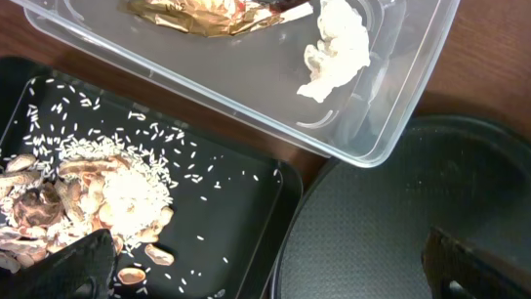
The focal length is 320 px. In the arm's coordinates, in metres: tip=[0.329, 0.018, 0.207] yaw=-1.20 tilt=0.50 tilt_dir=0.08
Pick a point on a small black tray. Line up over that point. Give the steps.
Small black tray: pixel (242, 220)
Spot straight below the gripper: (236, 170)
Offset right in the picture ≈ 0.007 m
Offset up in the picture ≈ -0.049 m
Picture right, in the arm's axes = (cos(yaw), sin(yaw)) = (cos(-1.20), sin(-1.20)) = (0.362, -0.932)
Picture up, in the arm's axes = (-sin(yaw), cos(yaw)) = (0.932, 0.362)
Move = offset right × picture right + offset up × picture up = 0.007 × (0.362, -0.932) + (-0.049) × (0.932, 0.362) = (-0.043, -0.024) m
Goal = tip + move = (0.329, 0.018) + (-0.043, -0.024) = (0.286, -0.006) m
Distance to move = √((-0.043)² + (-0.024)²) = 0.049 m
Lined up before the move (within 0.02 m)? 0.049 ≥ 0.02, so no
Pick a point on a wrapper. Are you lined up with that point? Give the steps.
Wrapper: pixel (207, 14)
Spot straight below the gripper: (236, 170)
Offset right in the picture ≈ -0.028 m
Offset up in the picture ≈ 0.140 m
Picture right, in the arm's axes = (cos(yaw), sin(yaw)) = (cos(-1.20), sin(-1.20)) = (0.362, -0.932)
Picture up, in the arm's axes = (-sin(yaw), cos(yaw)) = (0.932, 0.362)
Move = offset right × picture right + offset up × picture up = -0.028 × (0.362, -0.932) + 0.140 × (0.932, 0.362) = (0.120, 0.077) m
Goal = tip + move = (0.329, 0.018) + (0.120, 0.077) = (0.449, 0.095) m
Distance to move = √(0.120² + 0.077²) = 0.143 m
Lined up (within 0.02 m)? 0.143 ≥ 0.02, so no
